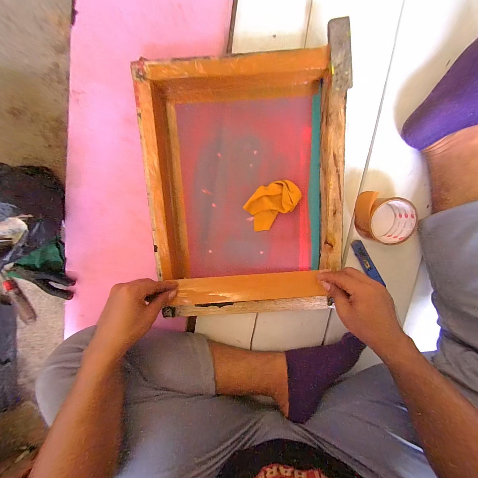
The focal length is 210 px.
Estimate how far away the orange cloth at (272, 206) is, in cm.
39.9
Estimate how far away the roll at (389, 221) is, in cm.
40.0
